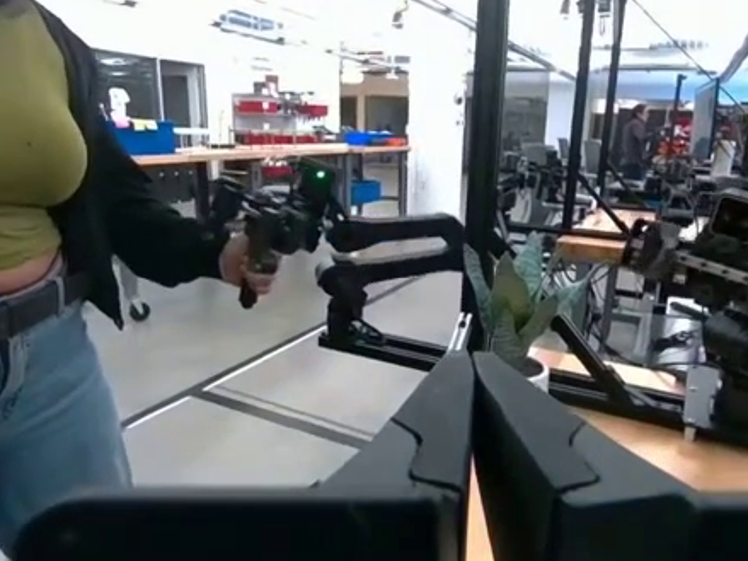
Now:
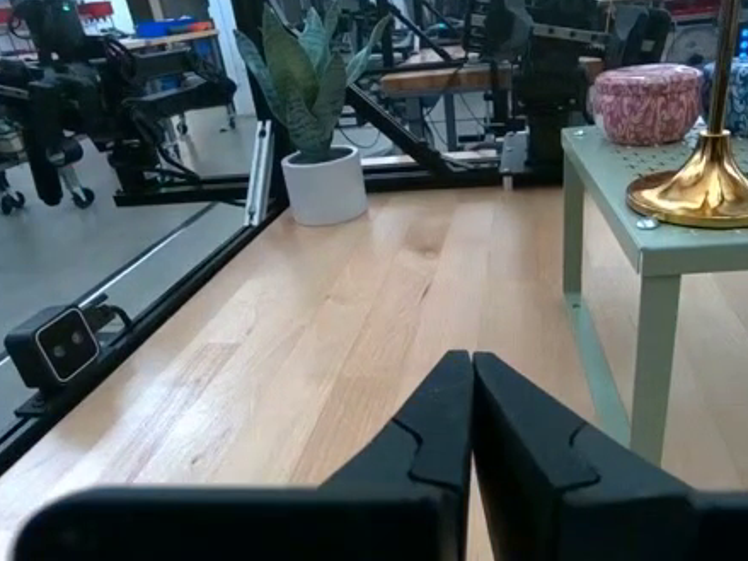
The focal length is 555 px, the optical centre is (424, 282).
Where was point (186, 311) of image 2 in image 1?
hidden
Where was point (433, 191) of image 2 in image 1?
[610, 417]
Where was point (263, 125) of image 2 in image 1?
[464, 316]
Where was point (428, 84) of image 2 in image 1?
[601, 254]
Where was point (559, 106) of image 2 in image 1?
out of view
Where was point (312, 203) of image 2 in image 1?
hidden
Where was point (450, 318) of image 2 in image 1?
out of view
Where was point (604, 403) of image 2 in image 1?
out of view
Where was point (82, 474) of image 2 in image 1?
out of view
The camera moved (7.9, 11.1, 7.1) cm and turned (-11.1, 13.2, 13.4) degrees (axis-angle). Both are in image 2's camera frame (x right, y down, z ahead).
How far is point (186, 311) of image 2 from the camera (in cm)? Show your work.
Same point in image 1: hidden, so can't triangulate
Depth by eye ≈ 50.7 cm
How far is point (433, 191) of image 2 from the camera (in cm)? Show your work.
Same point in image 1: (610, 417)
Lens distortion: small
Without the rotation = (610, 417) rotated by (11.1, -13.2, -13.4) degrees = (486, 275)
Shift in y = 275 − 191 = 84 px
Pixels from centre = 275 − 282 = -7 px
Depth = (focal length × move down − pixels from centre × move ahead) / shift = (555 × 11.1 − (-7) × 7.1) / 84 = (6160.5 − (-49.7)) / 84 = 6210.2 / 84 = 73.9 cm
